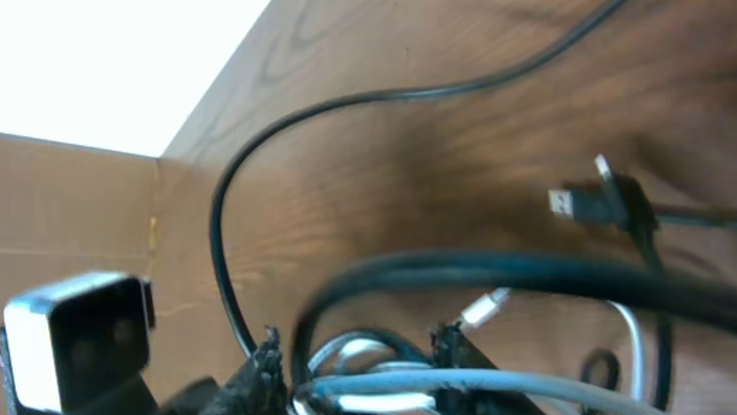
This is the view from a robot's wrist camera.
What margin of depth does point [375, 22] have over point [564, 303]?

It's 6.1 inches farther away.

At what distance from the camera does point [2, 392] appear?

Point [2, 392] sits about 27.8 inches away.

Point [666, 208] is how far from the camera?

Looks like 8.1 inches.

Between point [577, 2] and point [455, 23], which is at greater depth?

Point [455, 23] lies farther out.

